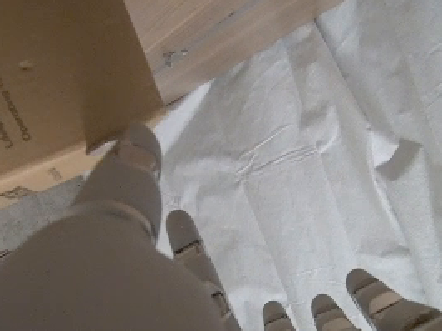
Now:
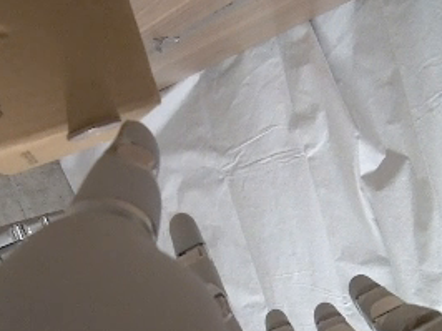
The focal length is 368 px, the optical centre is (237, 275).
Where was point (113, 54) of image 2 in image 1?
[122, 74]
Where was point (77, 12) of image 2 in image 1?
[88, 42]
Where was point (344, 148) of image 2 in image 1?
[356, 141]
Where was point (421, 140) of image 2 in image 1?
[433, 126]
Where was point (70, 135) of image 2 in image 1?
[88, 150]
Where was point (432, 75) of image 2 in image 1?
[441, 60]
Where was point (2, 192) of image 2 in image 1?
[32, 212]
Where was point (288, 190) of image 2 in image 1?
[303, 187]
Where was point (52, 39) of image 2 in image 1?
[68, 67]
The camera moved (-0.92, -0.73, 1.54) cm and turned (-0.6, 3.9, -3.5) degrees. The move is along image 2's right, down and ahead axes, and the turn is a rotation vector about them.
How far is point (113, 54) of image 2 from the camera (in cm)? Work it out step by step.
In image 1: (122, 74)
Lens distortion: small, but non-square pixels can throw off triangulation
Depth ≈ 16.0 cm
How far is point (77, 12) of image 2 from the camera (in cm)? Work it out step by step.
In image 1: (88, 42)
Lens distortion: small, but non-square pixels can throw off triangulation
Depth ≈ 15.2 cm
